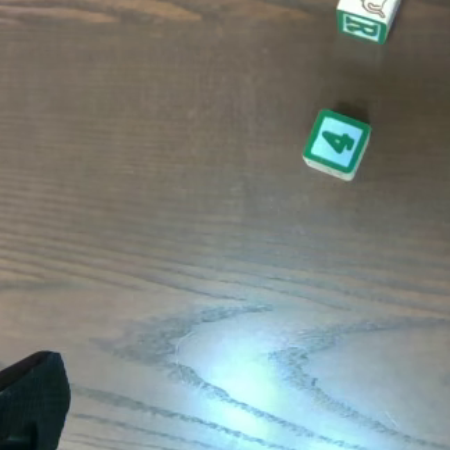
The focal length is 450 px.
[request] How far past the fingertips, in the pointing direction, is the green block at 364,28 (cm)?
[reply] approx. 21.4 cm
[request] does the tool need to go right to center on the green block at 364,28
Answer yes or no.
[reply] yes
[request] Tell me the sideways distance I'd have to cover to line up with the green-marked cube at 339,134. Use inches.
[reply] 1.5 in to the right
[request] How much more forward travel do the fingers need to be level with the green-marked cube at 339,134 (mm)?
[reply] approx. 172 mm
